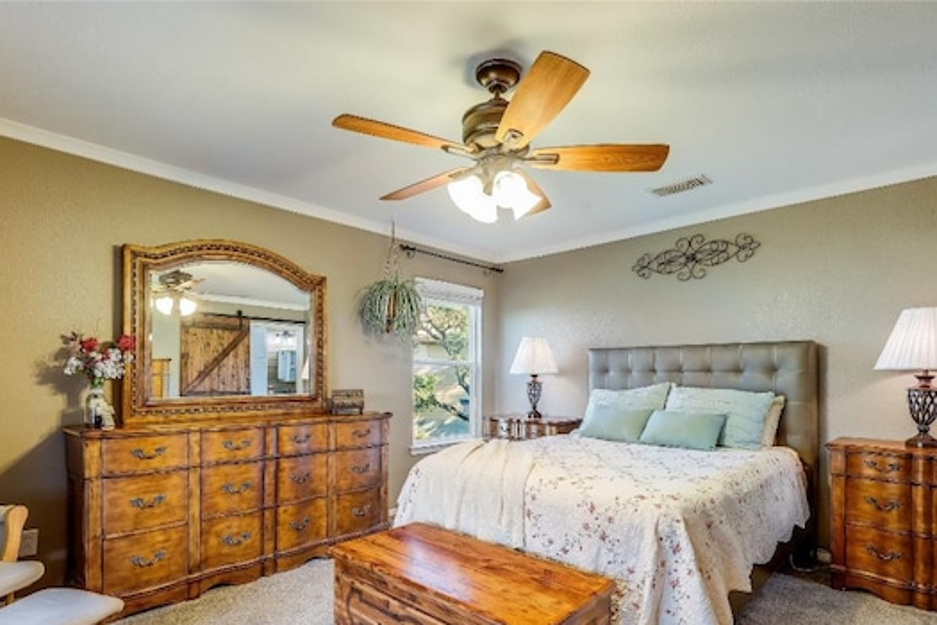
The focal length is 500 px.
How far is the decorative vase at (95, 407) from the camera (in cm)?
278.1
